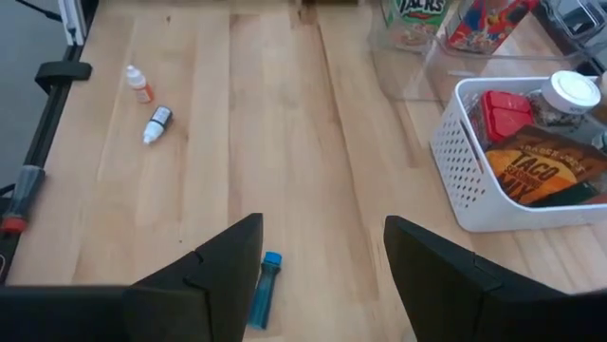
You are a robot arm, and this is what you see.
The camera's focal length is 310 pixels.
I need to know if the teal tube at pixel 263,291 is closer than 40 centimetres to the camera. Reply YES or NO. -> YES.
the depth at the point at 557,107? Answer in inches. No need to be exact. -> 11 inches.
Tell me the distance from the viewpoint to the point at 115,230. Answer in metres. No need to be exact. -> 0.30 metres.
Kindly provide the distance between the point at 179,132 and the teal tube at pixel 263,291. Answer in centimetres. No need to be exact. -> 21 centimetres.
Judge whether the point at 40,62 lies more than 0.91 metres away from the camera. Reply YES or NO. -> NO.
